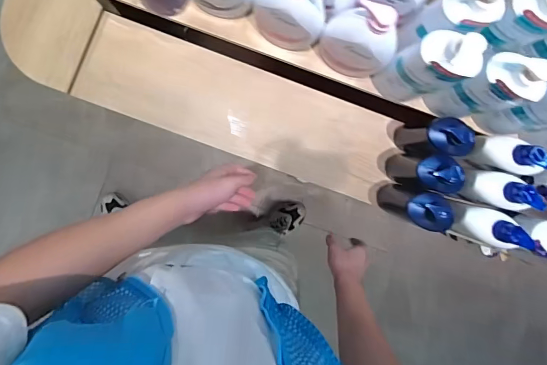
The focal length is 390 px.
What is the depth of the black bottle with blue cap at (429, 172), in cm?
78.8
